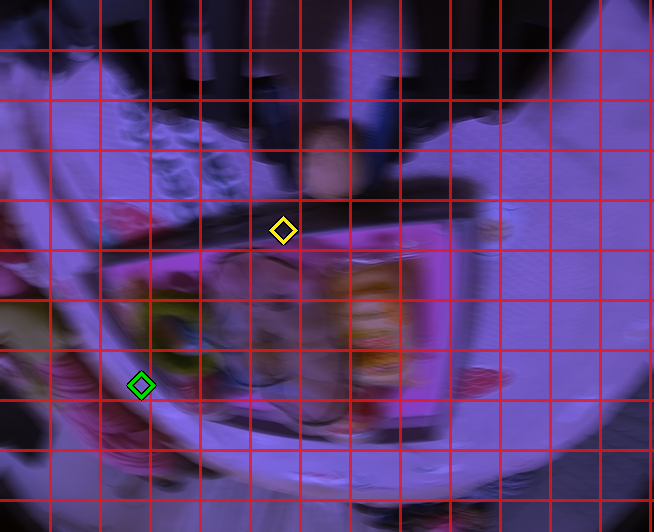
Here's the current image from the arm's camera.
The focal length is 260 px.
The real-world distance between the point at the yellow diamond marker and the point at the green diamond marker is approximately 473 millimetres.
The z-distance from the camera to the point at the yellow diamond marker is 113 millimetres.
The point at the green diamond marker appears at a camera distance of 358 millimetres.
